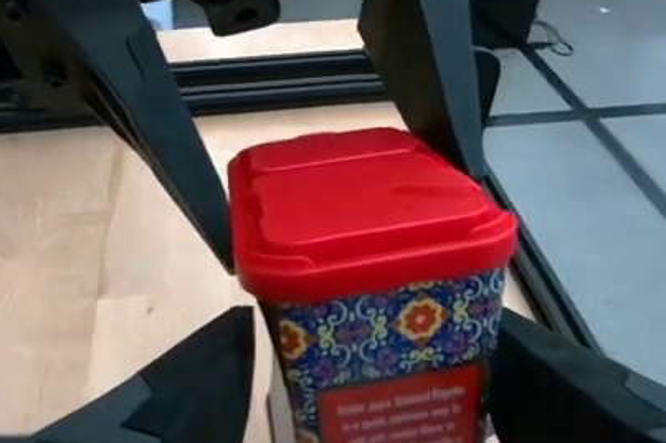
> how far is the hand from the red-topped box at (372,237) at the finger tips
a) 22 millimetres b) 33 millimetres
b)
